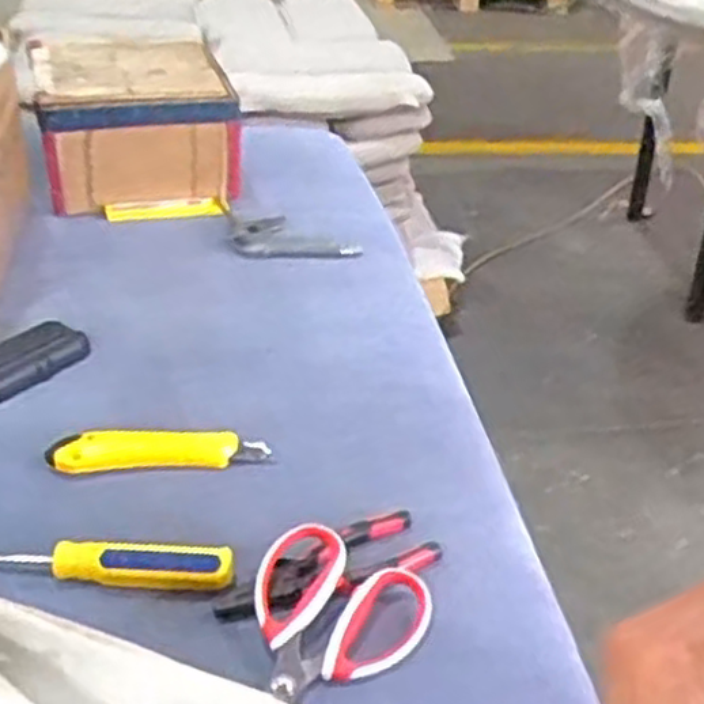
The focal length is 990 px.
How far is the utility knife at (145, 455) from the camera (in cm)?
74.8
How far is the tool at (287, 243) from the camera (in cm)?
106.9
